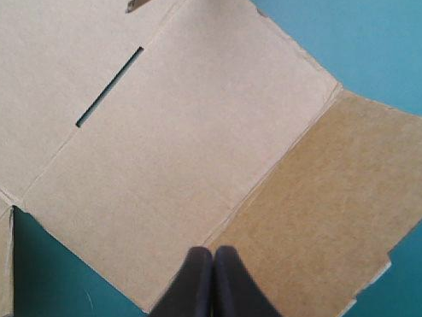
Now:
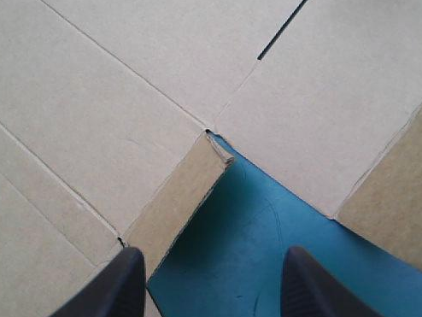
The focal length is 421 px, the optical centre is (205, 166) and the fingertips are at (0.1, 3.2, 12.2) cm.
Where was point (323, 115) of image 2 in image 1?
[146, 196]
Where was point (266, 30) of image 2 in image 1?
[86, 89]
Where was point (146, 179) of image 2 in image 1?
out of view
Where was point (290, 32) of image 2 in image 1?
[114, 96]
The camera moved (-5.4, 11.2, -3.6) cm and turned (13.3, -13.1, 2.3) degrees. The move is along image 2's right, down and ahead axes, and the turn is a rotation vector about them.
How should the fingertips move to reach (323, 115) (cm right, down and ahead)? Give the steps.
Same point in image 1: (146, 196)
Lens distortion: small
Corrected for the turn = (146, 196) rotated by (-13.3, 13.1, -2.3) degrees = (246, 298)
Parallax in y = 298 − 115 = 183 px
Pixels from centre = 298 − 166 = 132 px
Depth = (focal length × move down − pixels from centre × move ahead) / parallax = (421 × 11.2 − 132 × (-3.6)) / 183 = (4715.2 − (-475.2)) / 183 = 5190.4 / 183 = 28.4 cm
Right of the camera = (x − centre x) × depth / focal length = (323 − 205) × 28.4 / 421 = 8.0 cm
Down from the camera = (y − centre y) × depth / focal length = (115 − 166) × 28.4 / 421 = -3.4 cm
Offset = (right, down, depth) − fingertips = (8.0, -3.4, 28.4) − (0.1, 3.2, 12.2) = (7.9, -6.6, 16.2) cm
Between the fingers? no
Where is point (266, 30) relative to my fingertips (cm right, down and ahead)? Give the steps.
Same point in image 1: (86, 89)
Lens distortion: small
Corrected for the turn = (86, 89) rotated by (-13.3, 13.1, -2.3) degrees = (186, 192)
Parallax in y = 192 − 30 = 162 px
Pixels from centre = 192 − 166 = 26 px
Depth = (focal length × move down − pixels from centre × move ahead) / parallax = (421 × 11.2 − 26 × (-3.6)) / 162 = (4715.2 − (-93.6)) / 162 = 4808.8 / 162 = 29.7 cm
Right of the camera = (x − centre x) × depth / focal length = (266 − 205) × 29.7 / 421 = 4.3 cm
Down from the camera = (y − centre y) × depth / focal length = (30 − 166) × 29.7 / 421 = -9.6 cm
Offset = (right, down, depth) − fingertips = (4.3, -9.6, 29.7) − (0.1, 3.2, 12.2) = (4.2, -12.8, 17.5) cm
Between the fingers? no
